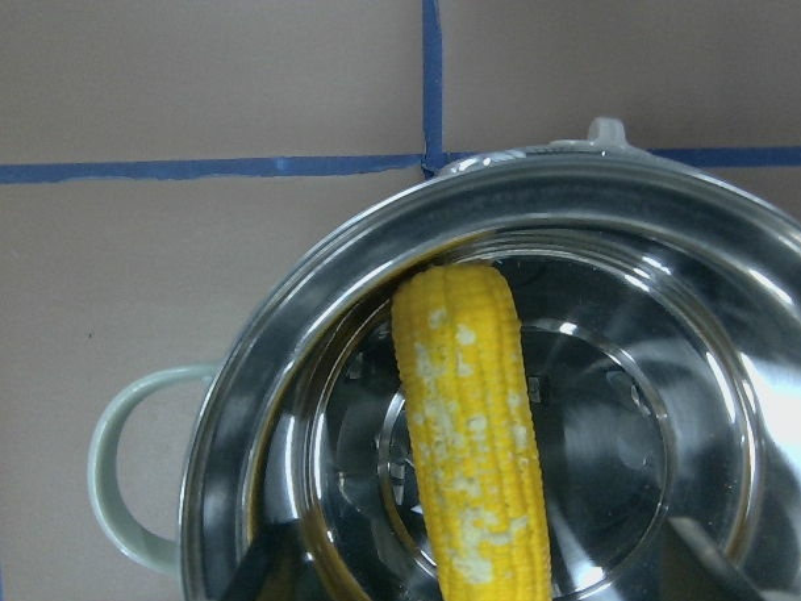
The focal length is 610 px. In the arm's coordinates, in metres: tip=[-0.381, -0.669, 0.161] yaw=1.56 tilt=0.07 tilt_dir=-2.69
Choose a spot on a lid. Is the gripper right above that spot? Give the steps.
Lid: at (679, 308)
Spot straight below the gripper: (463, 464)
Offset right in the picture ≈ 0.090 m
Offset up in the picture ≈ 0.057 m
Picture right, in the arm's axes = (cos(yaw), sin(yaw)) = (cos(1.56), sin(1.56)) = (0.011, 1.000)
Picture up, in the arm's axes = (-sin(yaw), cos(yaw)) = (-1.000, 0.011)
Move = offset right × picture right + offset up × picture up = 0.090 × (0.011, 1.000) + 0.057 × (-1.000, 0.011) = (-0.056, 0.091) m
New position = tip + move = (-0.381, -0.669) + (-0.056, 0.091) = (-0.437, -0.578) m
Distance to move = √((-0.056)² + 0.091²) = 0.107 m
Lined up (within 0.02 m)? 0.107 ≥ 0.02, so no
